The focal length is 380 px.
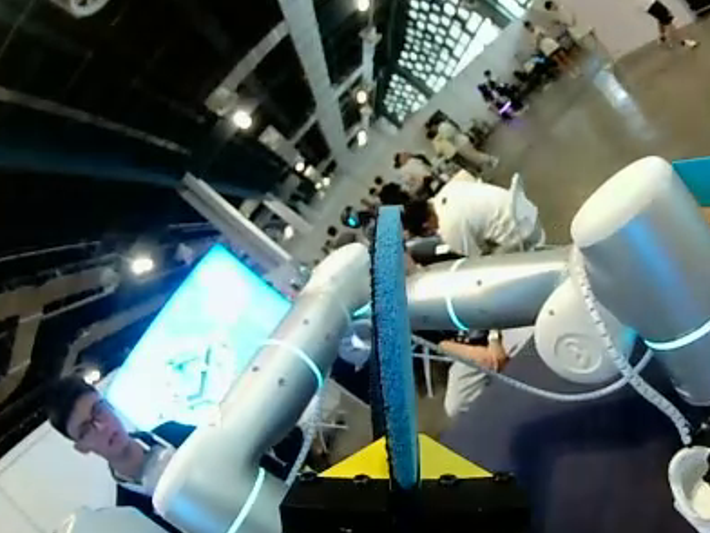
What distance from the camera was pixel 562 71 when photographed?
5.902m

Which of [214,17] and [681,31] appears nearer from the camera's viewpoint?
[681,31]

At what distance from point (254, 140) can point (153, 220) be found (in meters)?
2.710

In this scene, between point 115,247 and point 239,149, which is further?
point 239,149

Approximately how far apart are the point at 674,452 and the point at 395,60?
858.4cm

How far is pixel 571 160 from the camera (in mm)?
3647

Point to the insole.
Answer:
(393, 307)

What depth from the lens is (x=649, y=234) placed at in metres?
0.175

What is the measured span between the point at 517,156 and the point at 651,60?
271.1cm

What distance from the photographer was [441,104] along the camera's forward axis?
743.3cm

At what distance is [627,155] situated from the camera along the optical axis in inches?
103.06

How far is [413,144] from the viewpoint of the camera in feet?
24.763

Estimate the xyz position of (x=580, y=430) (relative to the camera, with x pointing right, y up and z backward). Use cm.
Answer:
(41.3, -30.3, -57.1)

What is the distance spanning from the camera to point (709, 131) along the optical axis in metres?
1.700

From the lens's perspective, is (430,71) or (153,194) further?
(430,71)

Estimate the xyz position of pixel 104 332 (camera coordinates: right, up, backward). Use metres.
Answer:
(-5.053, -1.168, -6.334)

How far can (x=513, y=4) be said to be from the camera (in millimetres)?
5503

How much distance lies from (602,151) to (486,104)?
4.543 metres
